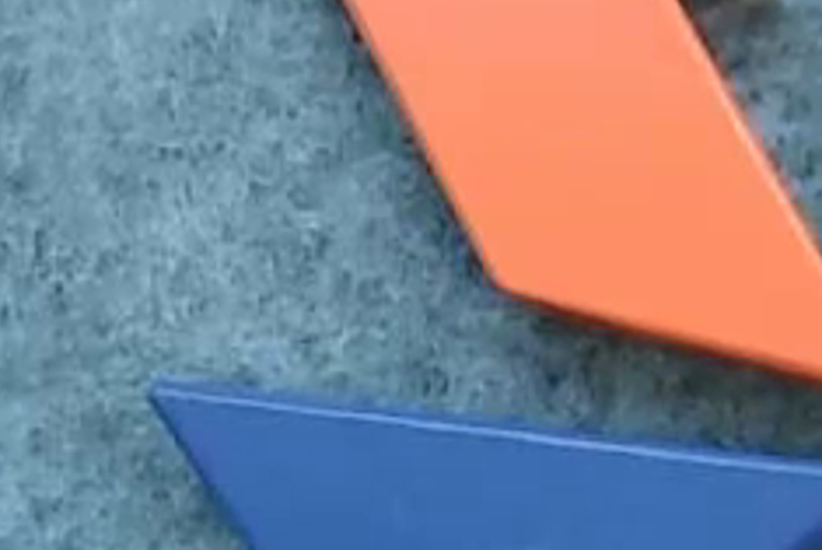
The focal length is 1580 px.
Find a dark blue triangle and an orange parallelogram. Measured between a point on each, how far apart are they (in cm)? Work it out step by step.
Dark blue triangle: at (428, 541), depth ~ 13.4 cm
Orange parallelogram: at (599, 159), depth ~ 13.4 cm
Offset across the image ~ 3.6 cm
Depth offset = 13.4 - 13.4 = 0.0 cm
Total distance = sqrt(offset across the image**2 + depth offset**2) = sqrt(3.6**2 + 0.0**2) = 3.6 cm
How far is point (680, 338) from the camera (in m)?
0.132
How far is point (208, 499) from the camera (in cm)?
14.8
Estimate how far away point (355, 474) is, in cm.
13.6
